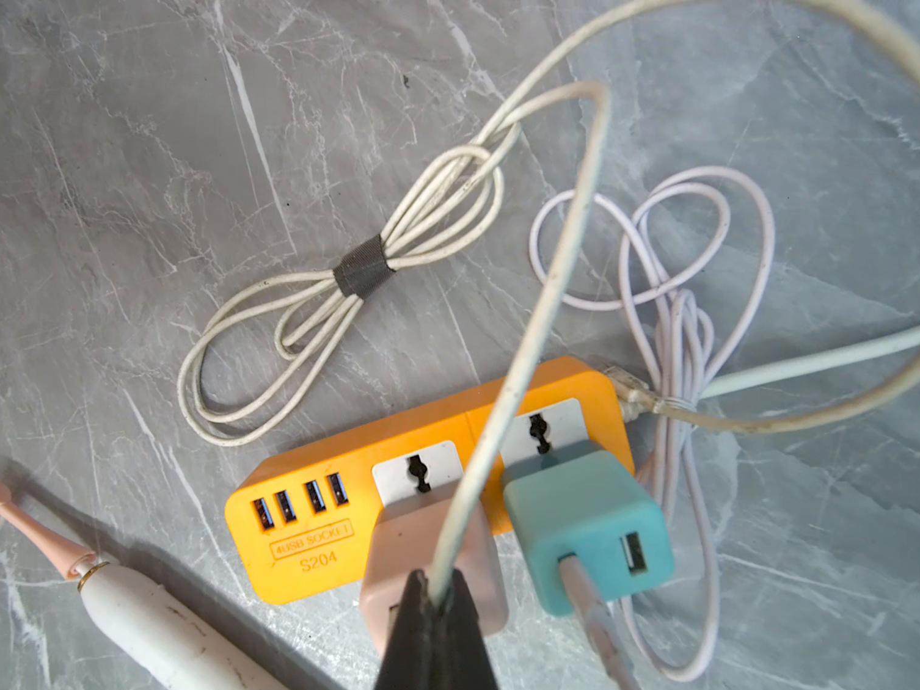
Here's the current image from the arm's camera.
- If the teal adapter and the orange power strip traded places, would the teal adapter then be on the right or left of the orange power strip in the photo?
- Left.
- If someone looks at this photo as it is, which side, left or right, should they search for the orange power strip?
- Left.
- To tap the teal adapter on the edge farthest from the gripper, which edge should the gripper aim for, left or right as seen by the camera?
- Right.
